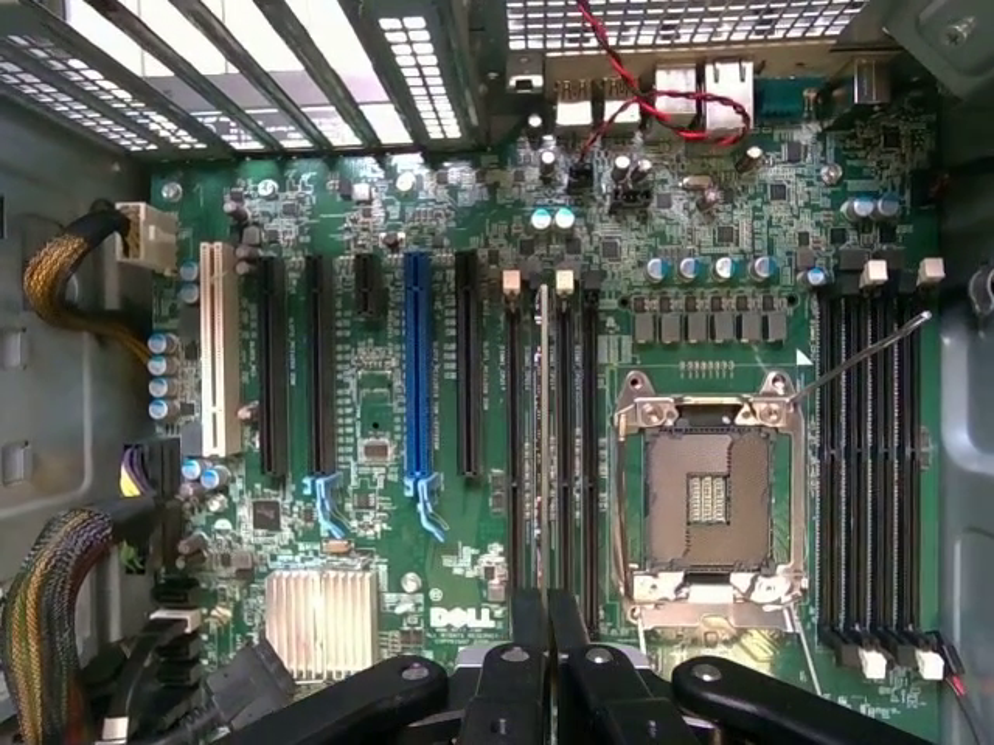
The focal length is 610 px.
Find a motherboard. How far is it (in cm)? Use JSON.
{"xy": [451, 384], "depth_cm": 25.2}
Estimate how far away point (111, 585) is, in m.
0.248
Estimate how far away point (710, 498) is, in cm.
24.6
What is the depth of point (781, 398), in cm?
24.0
